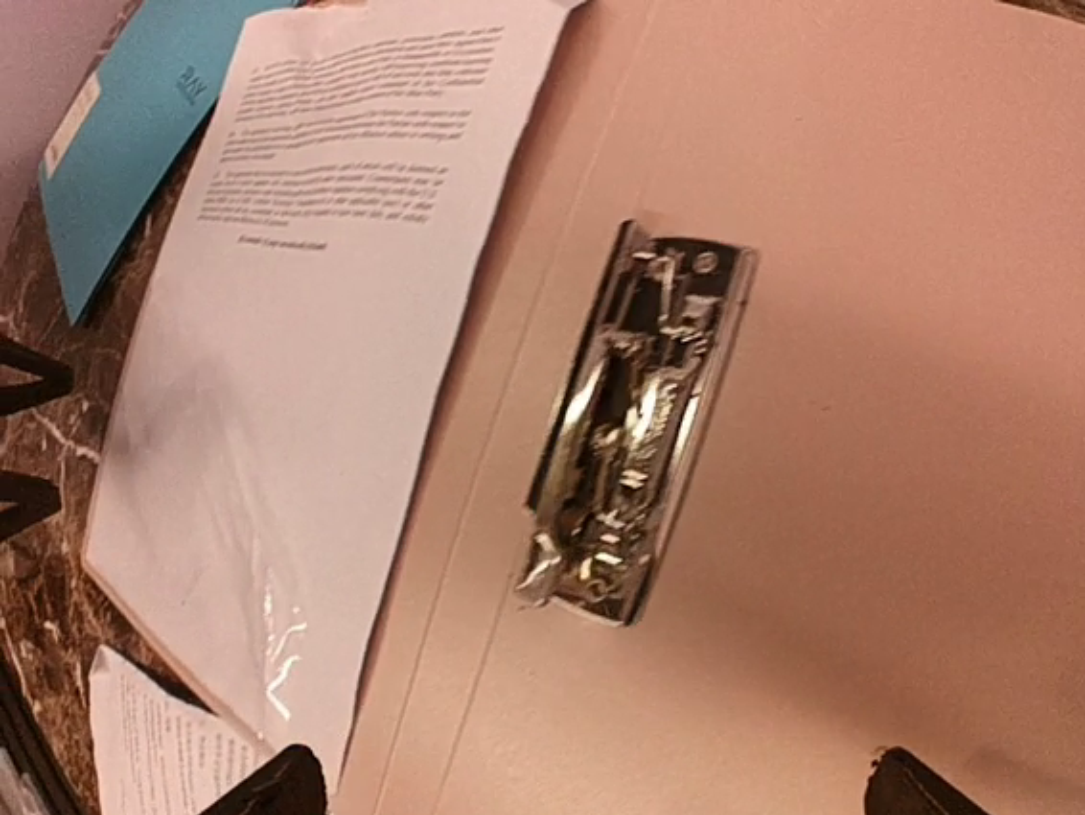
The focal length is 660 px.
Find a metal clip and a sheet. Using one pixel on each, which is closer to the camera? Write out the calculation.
Metal clip: pixel (633, 411), depth ≈ 16.1 cm
Sheet: pixel (309, 288), depth ≈ 21.8 cm
Compare the depths: 16.1 < 21.8
Closer: metal clip
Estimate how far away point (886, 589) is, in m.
0.136
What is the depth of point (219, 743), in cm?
21.2
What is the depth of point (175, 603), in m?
0.233
